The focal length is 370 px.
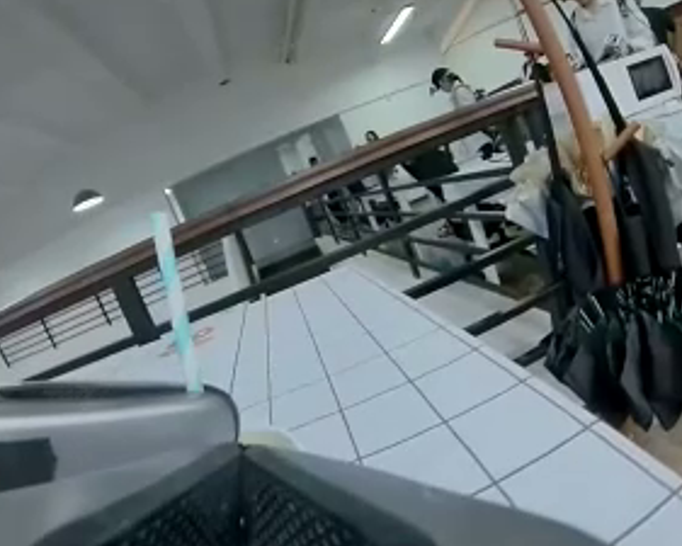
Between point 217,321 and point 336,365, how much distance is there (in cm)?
44.2

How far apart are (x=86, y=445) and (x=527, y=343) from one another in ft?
5.32

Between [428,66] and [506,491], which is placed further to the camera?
[428,66]

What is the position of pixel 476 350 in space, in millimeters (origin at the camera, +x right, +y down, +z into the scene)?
(124, 69, 332)

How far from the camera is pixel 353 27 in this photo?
16.844 ft

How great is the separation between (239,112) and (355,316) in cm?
517.5

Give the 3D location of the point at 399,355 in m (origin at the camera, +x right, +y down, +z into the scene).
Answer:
(0.060, 0.083, 0.374)

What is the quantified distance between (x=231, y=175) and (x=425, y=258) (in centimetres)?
340.1

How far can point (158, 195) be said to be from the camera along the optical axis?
471.9cm

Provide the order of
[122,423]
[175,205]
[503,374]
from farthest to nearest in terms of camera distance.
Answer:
1. [175,205]
2. [503,374]
3. [122,423]

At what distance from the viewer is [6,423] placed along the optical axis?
2.67 inches

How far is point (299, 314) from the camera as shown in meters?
0.61

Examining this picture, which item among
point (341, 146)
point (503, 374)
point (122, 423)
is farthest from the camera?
point (341, 146)

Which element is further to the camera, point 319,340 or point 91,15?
point 91,15

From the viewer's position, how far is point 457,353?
1.121 feet

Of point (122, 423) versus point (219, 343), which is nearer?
point (122, 423)

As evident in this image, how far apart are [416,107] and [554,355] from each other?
5.89m

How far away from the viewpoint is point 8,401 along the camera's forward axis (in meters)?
0.09

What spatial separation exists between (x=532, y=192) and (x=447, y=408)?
25.14 inches

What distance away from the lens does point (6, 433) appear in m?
0.07

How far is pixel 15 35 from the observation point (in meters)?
2.06

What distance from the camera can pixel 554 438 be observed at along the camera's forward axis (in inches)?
8.31

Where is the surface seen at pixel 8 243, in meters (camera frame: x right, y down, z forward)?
(-4.947, -0.443, 4.048)
